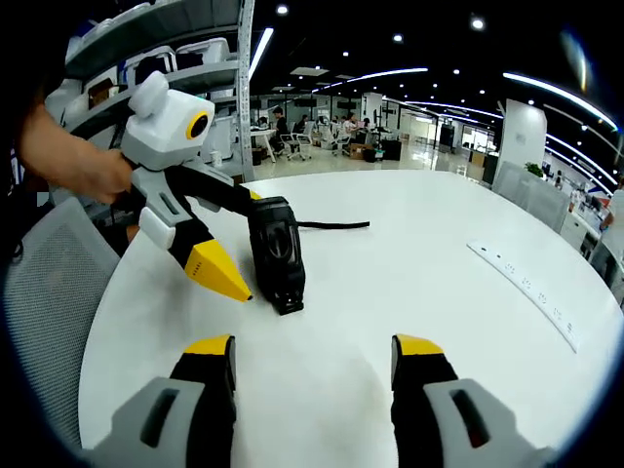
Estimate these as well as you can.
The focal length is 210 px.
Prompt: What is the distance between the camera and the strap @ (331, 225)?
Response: 317mm

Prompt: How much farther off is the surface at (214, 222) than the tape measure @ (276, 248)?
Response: 166mm

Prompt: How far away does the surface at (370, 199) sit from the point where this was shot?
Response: 427mm

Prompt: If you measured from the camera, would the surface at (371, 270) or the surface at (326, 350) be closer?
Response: the surface at (326, 350)

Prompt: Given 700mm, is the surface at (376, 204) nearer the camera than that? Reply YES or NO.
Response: YES

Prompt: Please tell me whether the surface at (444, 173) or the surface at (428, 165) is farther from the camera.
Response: the surface at (428, 165)

